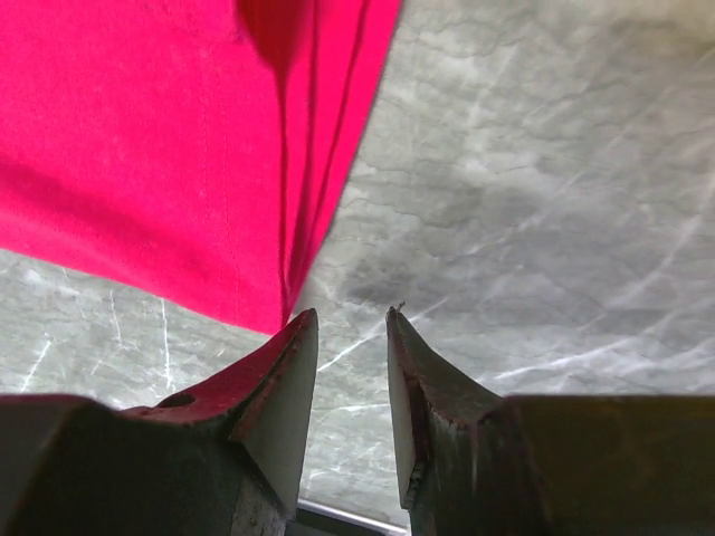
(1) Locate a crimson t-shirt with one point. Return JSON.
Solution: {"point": [146, 134]}
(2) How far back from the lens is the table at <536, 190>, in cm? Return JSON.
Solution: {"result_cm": 12.9}
